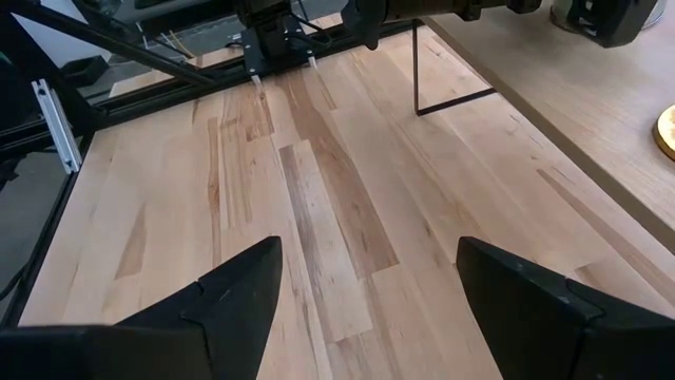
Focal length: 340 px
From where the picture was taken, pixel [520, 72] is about 254 millimetres away.
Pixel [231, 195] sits 445 millimetres from the camera.
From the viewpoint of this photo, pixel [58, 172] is 562 millimetres away.
